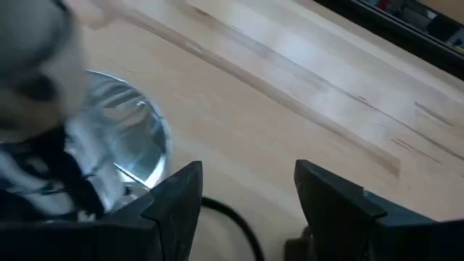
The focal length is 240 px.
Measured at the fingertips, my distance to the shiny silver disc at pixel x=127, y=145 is 2.8 in.
